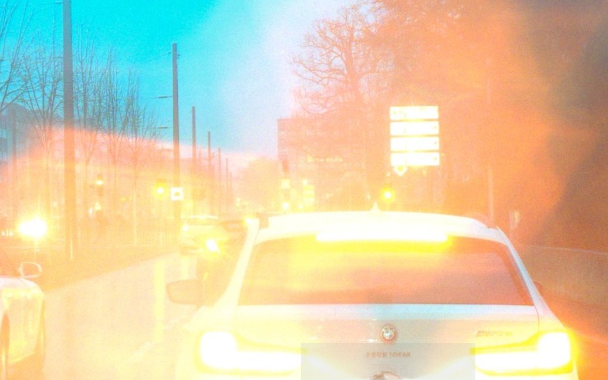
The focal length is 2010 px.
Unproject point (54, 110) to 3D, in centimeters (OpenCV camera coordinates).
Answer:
(-642, -202, 5176)

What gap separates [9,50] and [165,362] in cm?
3457

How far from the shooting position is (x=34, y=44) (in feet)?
138

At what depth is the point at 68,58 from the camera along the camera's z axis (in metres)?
52.1

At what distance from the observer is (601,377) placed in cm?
816

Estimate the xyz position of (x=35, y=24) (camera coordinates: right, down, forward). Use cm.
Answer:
(-564, -344, 4228)

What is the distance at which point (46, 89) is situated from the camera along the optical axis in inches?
1657

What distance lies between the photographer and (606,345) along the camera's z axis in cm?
818

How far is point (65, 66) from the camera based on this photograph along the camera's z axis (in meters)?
52.2

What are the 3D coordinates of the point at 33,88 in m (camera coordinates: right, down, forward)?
(-5.67, -2.09, 42.08)

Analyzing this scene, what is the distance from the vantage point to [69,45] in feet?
171

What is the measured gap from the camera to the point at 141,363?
8248 mm

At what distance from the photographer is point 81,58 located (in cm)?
5204
